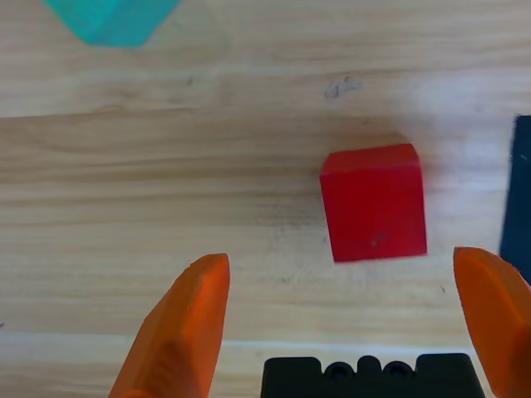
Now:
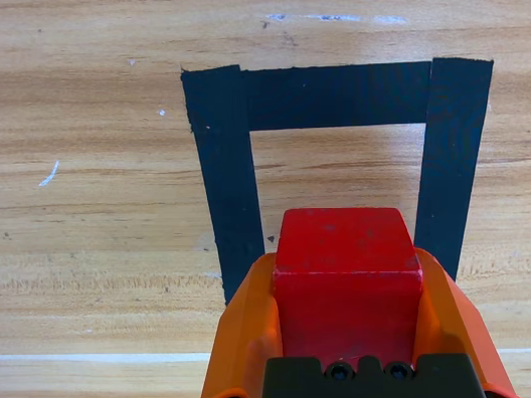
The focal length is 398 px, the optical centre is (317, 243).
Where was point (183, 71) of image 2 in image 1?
[518, 116]
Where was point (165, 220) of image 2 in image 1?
[463, 231]
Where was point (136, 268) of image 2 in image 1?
[423, 271]
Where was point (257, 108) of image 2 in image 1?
out of view
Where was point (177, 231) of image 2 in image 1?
[470, 240]
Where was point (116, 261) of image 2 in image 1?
[408, 264]
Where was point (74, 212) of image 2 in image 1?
hidden
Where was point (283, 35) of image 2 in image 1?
out of view
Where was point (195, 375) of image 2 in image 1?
hidden
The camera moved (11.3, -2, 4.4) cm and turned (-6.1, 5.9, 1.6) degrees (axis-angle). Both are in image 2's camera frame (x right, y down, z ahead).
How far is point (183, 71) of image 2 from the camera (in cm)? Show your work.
Match in image 1: (518, 116)
Lens distortion: small
Without the rotation = (518, 116) rotated by (6.1, -5.9, -1.6) degrees = (472, 69)
Disparity in x = 472 - 183 = 289 px
Pixels from centre = 472 - 317 = 155 px
Depth = (focal length * move right - pixels from centre * move ahead) / disparity = (398 * 11.3 - 155 * 4.4) / 289 = (4497.4 - 682) / 289 = 3815.4 / 289 = 13.2 cm
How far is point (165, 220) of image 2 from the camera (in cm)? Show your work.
Match in image 1: (463, 231)
Lens distortion: small
Without the rotation = (463, 231) rotated by (6.1, -5.9, -1.6) degrees = (418, 186)
Disparity in x = 418 - 165 = 253 px
Pixels from centre = 418 - 317 = 101 px
Depth = (focal length * move right - pixels from centre * move ahead) / disparity = (398 * 11.3 - 101 * 4.4) / 253 = (4497.4 - 444.4) / 253 = 4053 / 253 = 16.0 cm
